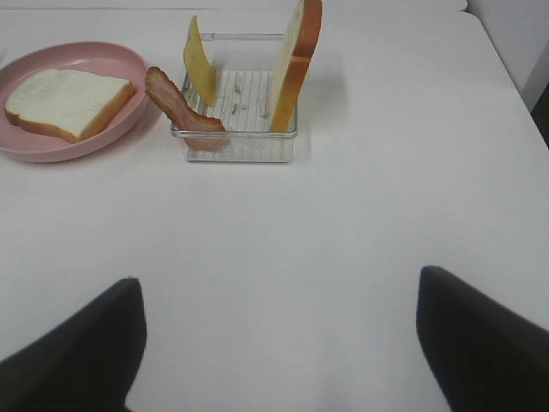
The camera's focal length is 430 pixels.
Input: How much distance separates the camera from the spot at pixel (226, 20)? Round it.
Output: 67 cm
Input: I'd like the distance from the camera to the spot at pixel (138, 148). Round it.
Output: 50 cm
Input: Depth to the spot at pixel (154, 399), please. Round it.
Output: 32 cm
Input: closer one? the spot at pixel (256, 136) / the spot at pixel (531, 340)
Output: the spot at pixel (531, 340)
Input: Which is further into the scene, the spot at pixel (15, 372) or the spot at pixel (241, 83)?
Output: the spot at pixel (241, 83)
